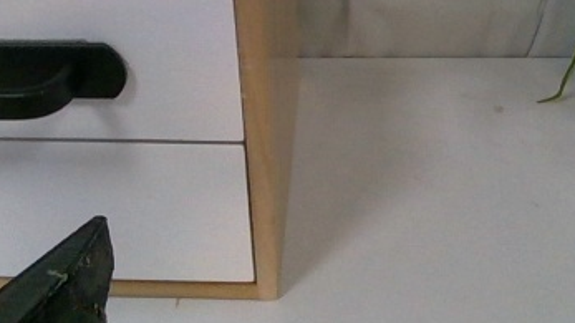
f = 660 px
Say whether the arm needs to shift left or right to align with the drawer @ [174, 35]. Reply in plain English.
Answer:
To bring the tool in line with the drawer @ [174, 35], nudge it left.
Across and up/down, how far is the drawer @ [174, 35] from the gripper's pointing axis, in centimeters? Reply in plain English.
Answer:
The sideways and vertical offset from the gripper's axis to the drawer @ [174, 35] is 7.1 cm to the left and 5.9 cm down.
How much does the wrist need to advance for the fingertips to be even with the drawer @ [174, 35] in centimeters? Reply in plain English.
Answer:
To be level with the drawer @ [174, 35], the gripper must still advance 19.1 cm.
